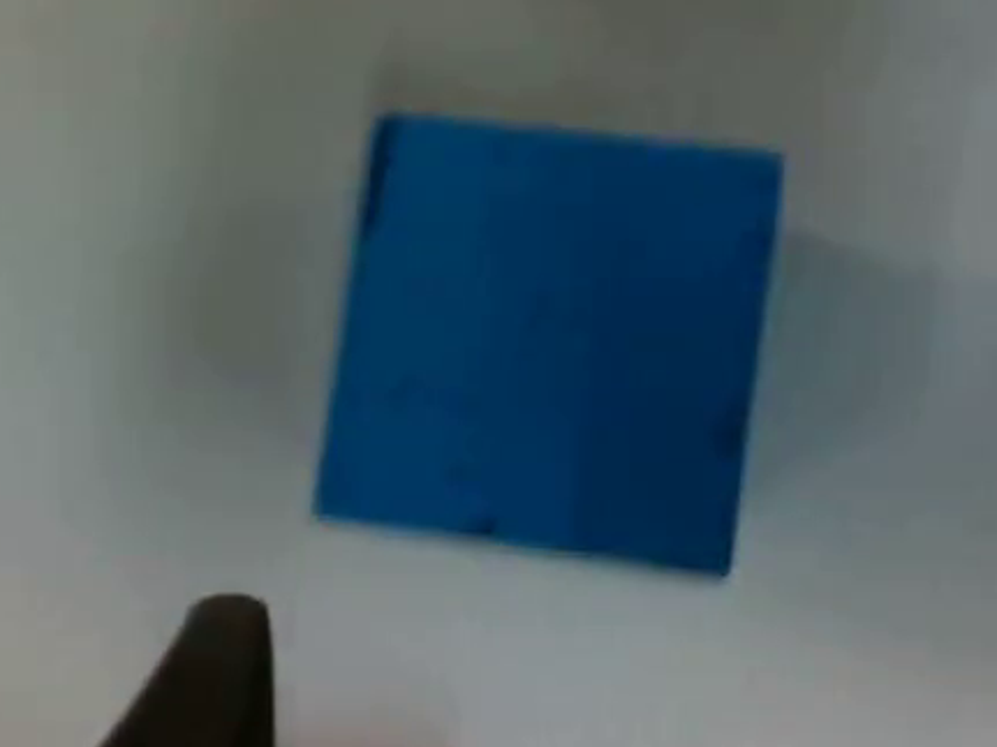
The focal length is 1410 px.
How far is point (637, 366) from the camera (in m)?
0.163
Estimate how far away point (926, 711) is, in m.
0.201
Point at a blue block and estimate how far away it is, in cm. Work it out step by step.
Location: (556, 313)
Edges: (521, 545), (577, 132)
Size in the image = sqrt((577 - 521)^2 + (545 - 132)^2) = 417 px
Actual size ≈ 4.9 cm
Depth = focal length * actual size / size in the image = 1410 * 4.9 / 417 = 16.6 cm
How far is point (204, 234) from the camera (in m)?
0.223
